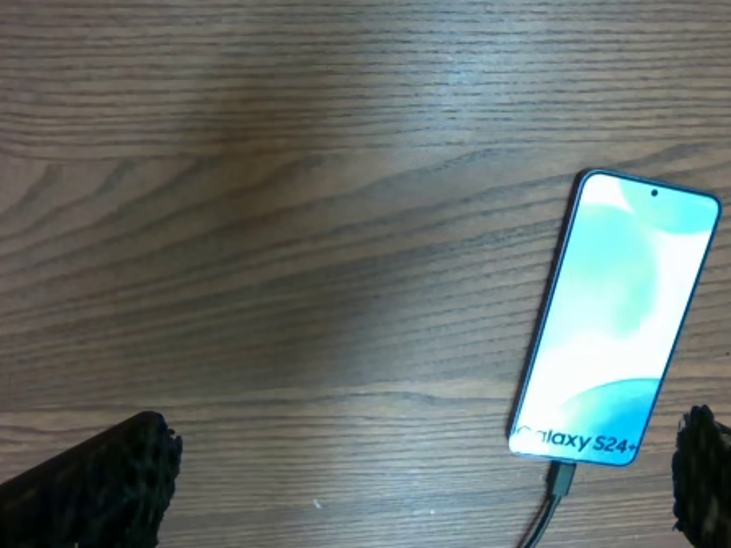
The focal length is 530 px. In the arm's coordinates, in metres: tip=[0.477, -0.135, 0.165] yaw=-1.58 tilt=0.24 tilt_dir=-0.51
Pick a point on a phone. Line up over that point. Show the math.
Phone: pixel (643, 222)
Going straight down, the gripper lands at: (389, 240)
Error right in the image ~ 0.125 m
Error up in the image ~ 0.009 m
Image right, in the arm's axes = (cos(yaw), sin(yaw)) = (cos(-1.58), sin(-1.58)) = (-0.009, -1.000)
Image up, in the arm's axes = (-sin(yaw), cos(yaw)) = (1.000, -0.009)
Move = error right * image right + error up * image up = 0.125 * (-0.009, -1.000) + 0.009 * (1.000, -0.009) = (0.008, -0.125) m
New position = tip + move = (0.477, -0.135) + (0.008, -0.125) = (0.485, -0.260) m
Distance to move = sqrt(0.008**2 + (-0.125)**2) = 0.125 m
Lined up before the move (within 0.02 m)? 0.125 >= 0.02, so no
